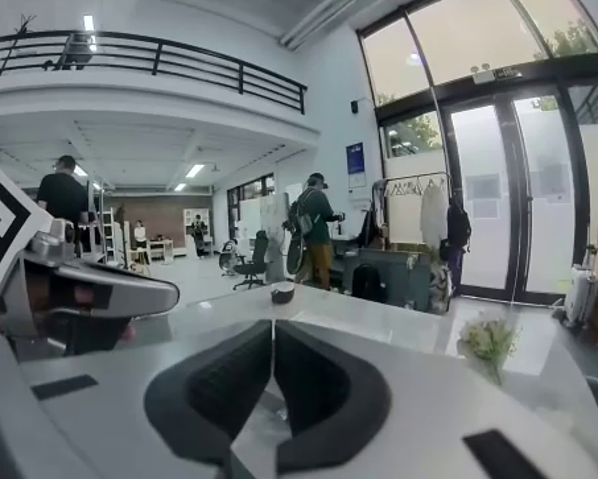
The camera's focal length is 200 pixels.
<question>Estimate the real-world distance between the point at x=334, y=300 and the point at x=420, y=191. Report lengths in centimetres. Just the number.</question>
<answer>227</answer>
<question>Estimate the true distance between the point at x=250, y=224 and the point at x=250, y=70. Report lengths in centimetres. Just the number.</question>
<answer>365</answer>
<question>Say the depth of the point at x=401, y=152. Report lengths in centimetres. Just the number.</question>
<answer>265</answer>
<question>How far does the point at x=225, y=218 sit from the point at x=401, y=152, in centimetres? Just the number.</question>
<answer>470</answer>
